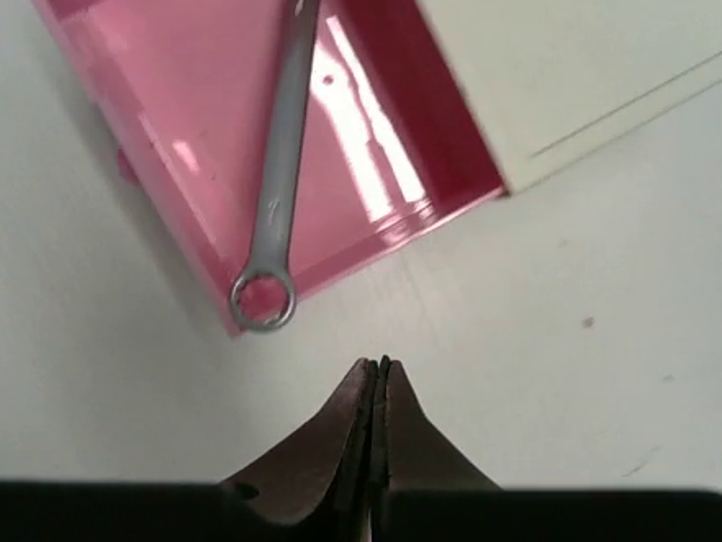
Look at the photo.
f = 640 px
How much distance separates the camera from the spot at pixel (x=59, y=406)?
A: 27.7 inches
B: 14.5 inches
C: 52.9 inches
B
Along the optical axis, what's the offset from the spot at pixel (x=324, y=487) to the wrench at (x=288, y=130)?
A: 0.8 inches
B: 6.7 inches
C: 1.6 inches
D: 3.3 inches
B
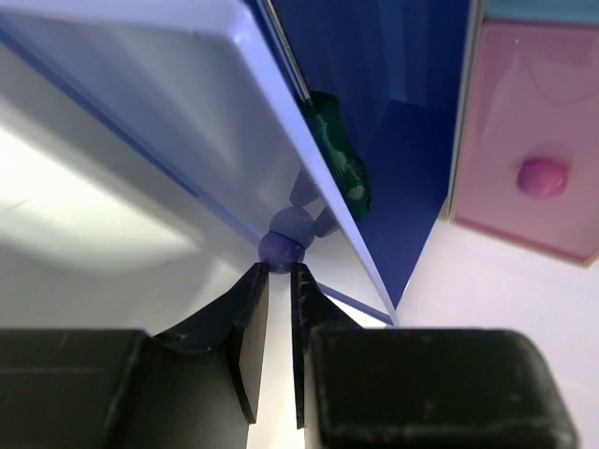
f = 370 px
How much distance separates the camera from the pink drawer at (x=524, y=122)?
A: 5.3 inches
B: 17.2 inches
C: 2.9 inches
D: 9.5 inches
A
